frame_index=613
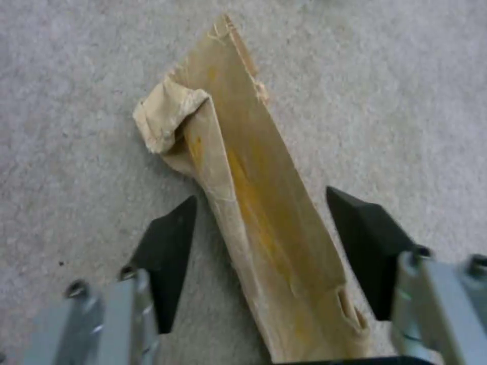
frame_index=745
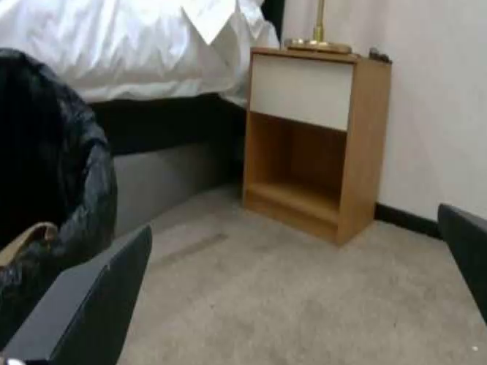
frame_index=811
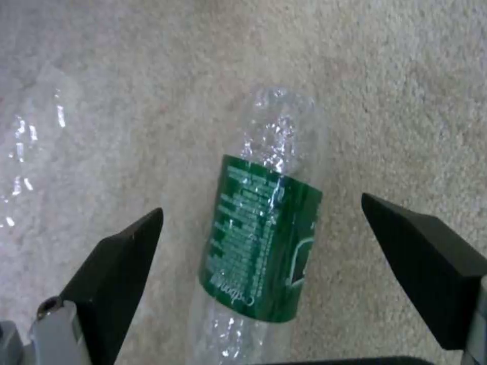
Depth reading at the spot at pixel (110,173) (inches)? 7.3 inches
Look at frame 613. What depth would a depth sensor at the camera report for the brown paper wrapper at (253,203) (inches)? 5.1 inches
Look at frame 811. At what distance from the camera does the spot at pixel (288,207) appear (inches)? 4.6 inches
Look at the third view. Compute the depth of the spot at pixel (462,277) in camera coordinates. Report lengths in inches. 2.8 inches
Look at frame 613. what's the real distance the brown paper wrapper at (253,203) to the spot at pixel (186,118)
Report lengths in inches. 1.9 inches
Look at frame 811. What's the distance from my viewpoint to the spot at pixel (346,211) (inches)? 6.6 inches
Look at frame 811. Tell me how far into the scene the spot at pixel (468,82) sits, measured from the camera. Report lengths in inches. 6.7 inches
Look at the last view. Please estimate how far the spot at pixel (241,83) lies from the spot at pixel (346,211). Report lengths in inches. 4.0 inches
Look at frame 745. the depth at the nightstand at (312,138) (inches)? 56.9 inches
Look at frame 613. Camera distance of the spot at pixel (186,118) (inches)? 5.1 inches
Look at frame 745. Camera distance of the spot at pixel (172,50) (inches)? 39.2 inches
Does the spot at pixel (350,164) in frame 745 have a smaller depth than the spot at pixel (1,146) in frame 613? No
